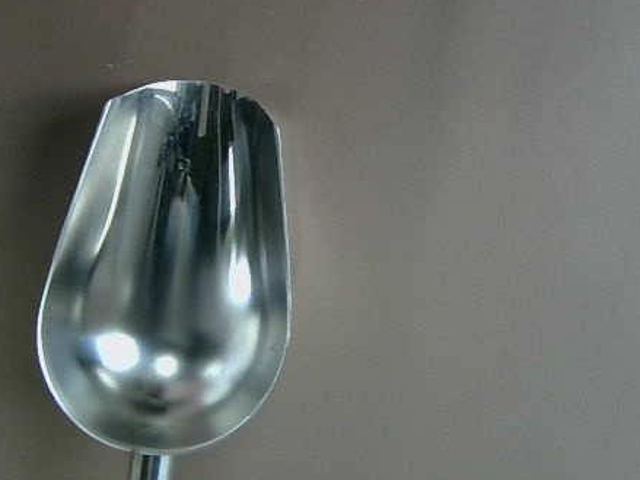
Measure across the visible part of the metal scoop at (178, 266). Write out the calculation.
Physical span ≈ 14.9 cm
Endpoints: (131, 454), (223, 88)
Apparent span = √((223 - 131)² + (454 - 88)²) = 377 px
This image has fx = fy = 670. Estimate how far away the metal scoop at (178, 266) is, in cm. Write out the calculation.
Depth = focal length · physical span / apparent span = 670 · 14.9 / 377 = 26.5 cm
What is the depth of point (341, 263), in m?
0.306
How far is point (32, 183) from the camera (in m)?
0.293
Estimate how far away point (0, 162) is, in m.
0.291
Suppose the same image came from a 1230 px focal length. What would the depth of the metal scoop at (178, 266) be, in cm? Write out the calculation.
Depth = focal length · physical span / apparent span = 1230 · 14.9 / 377 = 48.6 cm
